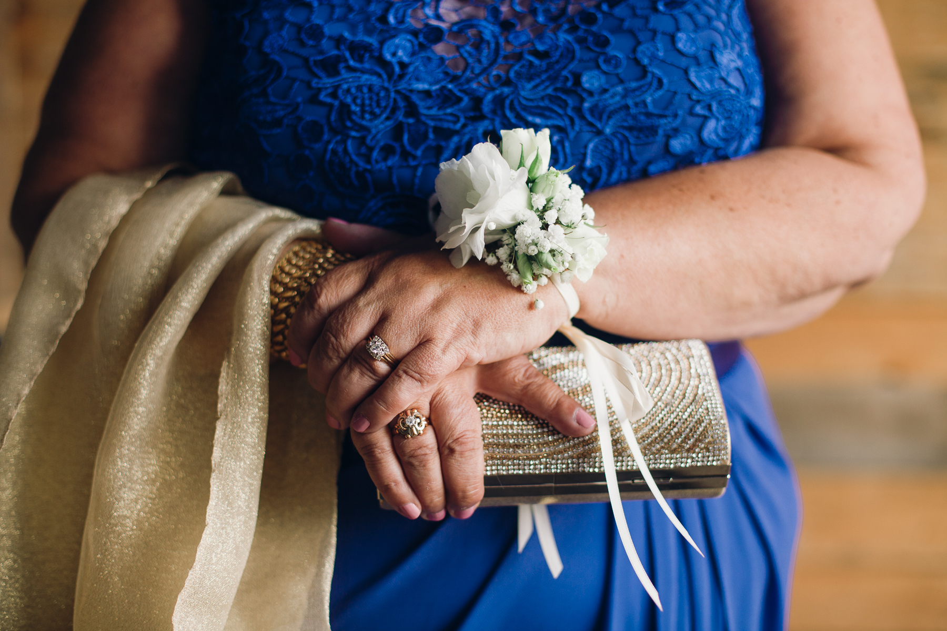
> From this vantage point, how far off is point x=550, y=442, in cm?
approx. 31 cm
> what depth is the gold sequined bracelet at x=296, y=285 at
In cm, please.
approx. 32 cm
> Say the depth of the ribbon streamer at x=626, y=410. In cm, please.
approx. 31 cm
